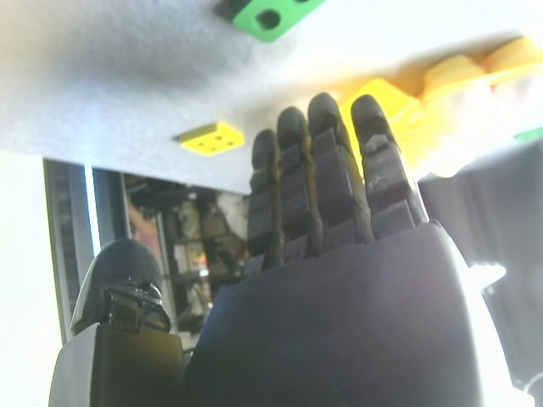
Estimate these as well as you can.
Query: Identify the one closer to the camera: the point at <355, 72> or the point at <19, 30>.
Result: point at <19, 30>
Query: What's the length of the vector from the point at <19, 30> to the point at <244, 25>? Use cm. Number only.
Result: 9.1
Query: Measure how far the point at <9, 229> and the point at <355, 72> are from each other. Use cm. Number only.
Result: 41.6
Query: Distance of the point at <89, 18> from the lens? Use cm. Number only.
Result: 11.0
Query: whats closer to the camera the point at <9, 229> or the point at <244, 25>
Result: point at <244, 25>
